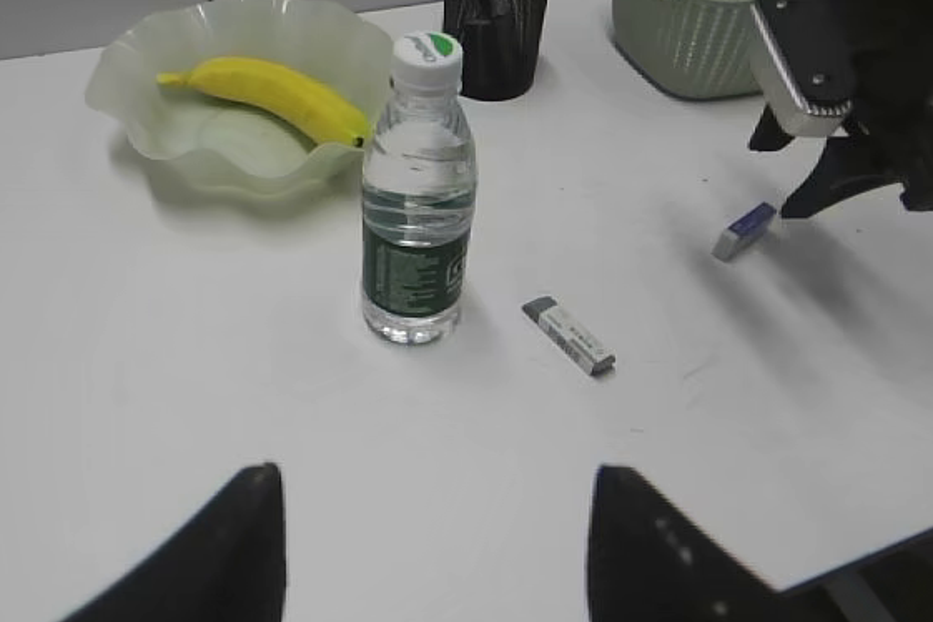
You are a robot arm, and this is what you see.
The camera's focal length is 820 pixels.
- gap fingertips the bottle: 29.0 centimeters.
